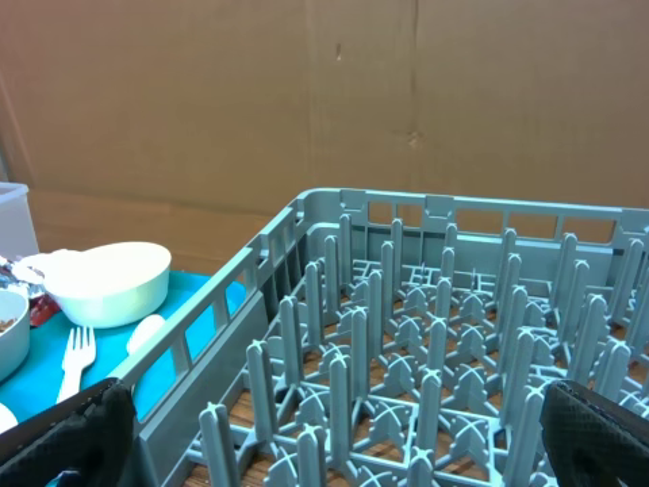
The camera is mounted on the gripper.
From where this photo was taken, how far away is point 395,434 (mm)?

290 mm

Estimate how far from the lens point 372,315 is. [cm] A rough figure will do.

36 cm

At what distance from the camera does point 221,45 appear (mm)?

633 mm

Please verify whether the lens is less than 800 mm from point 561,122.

Yep

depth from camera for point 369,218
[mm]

497 mm

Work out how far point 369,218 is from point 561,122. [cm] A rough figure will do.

26 cm

